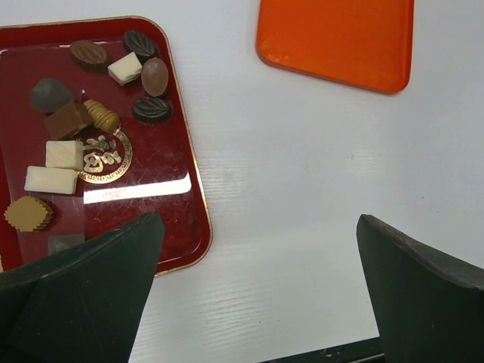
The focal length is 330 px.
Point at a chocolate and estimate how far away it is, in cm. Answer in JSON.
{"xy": [51, 94], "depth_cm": 28.2}
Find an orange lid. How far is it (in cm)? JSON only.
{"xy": [333, 37], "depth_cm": 37.9}
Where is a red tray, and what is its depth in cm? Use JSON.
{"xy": [12, 55], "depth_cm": 29.7}
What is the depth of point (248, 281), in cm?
32.3
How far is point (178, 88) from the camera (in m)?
0.312
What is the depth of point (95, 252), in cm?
9.6
